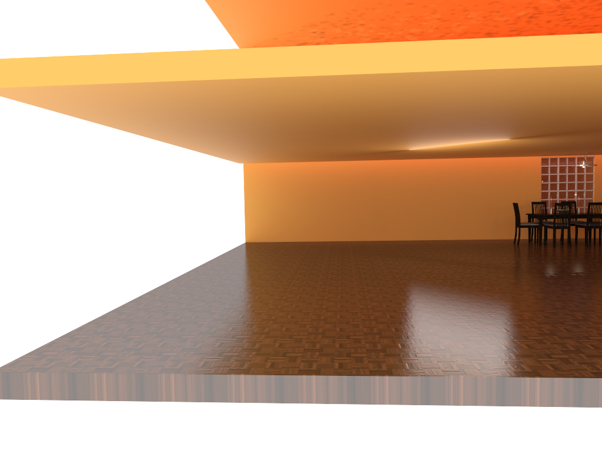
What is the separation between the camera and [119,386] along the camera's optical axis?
3.13 m

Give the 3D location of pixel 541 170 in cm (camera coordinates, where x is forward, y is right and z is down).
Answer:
(1096, 505, -117)

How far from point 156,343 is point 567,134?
5424mm

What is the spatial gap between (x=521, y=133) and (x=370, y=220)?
17.5 ft

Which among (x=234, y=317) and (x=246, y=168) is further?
(x=246, y=168)

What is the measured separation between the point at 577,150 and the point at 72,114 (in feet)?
26.9

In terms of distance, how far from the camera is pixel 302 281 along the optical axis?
6.26 meters

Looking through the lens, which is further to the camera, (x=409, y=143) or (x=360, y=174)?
(x=360, y=174)

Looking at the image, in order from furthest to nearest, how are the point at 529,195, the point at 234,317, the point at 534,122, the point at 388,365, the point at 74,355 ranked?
the point at 529,195 > the point at 534,122 > the point at 234,317 > the point at 74,355 > the point at 388,365

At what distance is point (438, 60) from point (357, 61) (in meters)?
0.44

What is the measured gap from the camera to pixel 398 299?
202 inches

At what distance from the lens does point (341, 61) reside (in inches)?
114

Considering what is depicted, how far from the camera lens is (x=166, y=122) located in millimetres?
4647

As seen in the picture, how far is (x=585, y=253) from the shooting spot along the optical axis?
27.7 feet

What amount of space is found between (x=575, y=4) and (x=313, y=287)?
7062 mm

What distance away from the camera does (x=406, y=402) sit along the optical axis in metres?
2.99

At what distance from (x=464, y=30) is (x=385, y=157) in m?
2.99

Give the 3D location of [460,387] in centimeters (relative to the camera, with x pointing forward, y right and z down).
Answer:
(296, 90, 92)

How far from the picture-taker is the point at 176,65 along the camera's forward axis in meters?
2.98

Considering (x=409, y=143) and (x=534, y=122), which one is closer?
(x=534, y=122)

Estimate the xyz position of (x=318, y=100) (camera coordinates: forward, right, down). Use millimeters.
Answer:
(3682, 127, -886)

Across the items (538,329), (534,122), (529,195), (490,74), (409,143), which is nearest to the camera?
(490,74)

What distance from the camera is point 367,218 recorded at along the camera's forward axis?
445 inches
